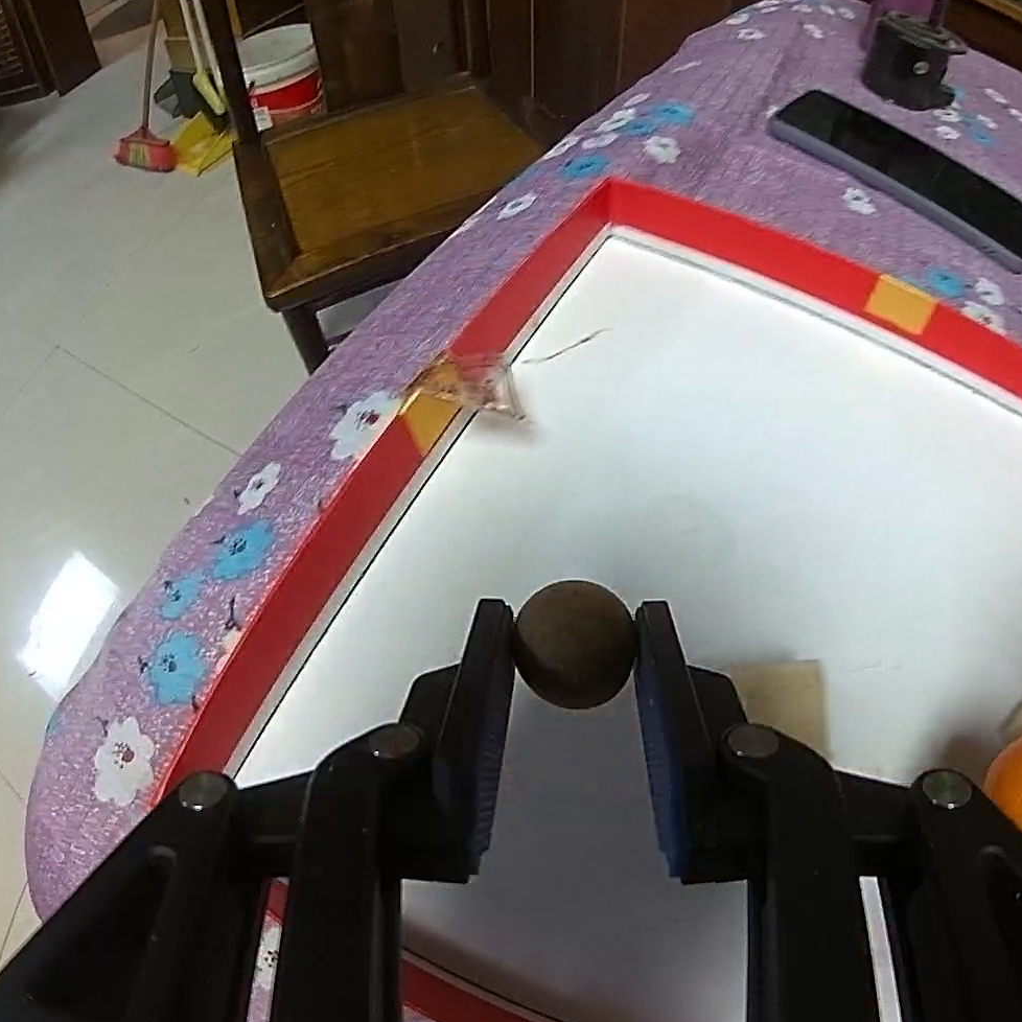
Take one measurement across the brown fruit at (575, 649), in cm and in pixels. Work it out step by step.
Real size ≈ 2.4 cm
Opposite edges: (575, 580), (575, 711)
Size in the image = 711 − 580 = 131 px
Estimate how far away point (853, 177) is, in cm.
30.3
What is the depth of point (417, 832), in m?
0.069
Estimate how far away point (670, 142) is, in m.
0.287
